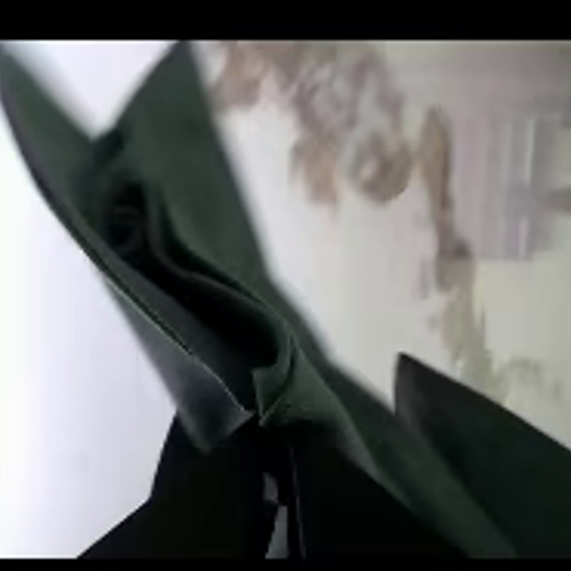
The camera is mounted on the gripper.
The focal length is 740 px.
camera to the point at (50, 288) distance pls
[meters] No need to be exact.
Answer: 0.28
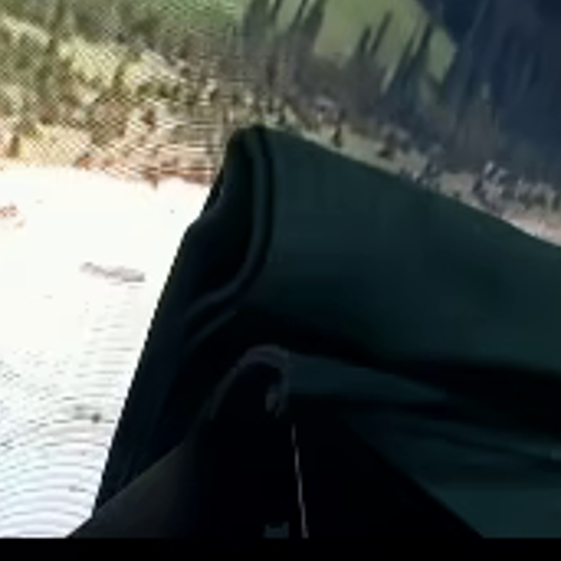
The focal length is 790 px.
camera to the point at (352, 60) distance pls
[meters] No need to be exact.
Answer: 0.21
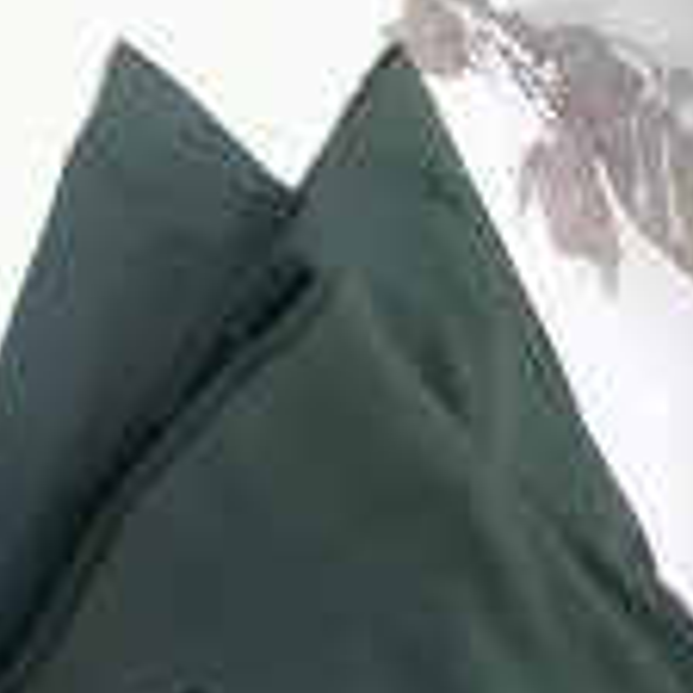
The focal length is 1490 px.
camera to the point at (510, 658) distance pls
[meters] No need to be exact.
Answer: 0.41
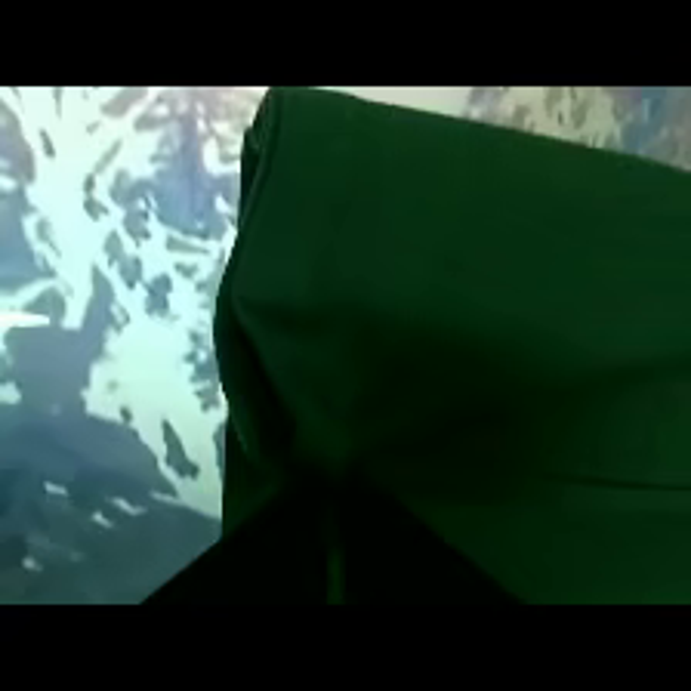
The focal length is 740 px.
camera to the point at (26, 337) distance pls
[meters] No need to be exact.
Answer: 0.20
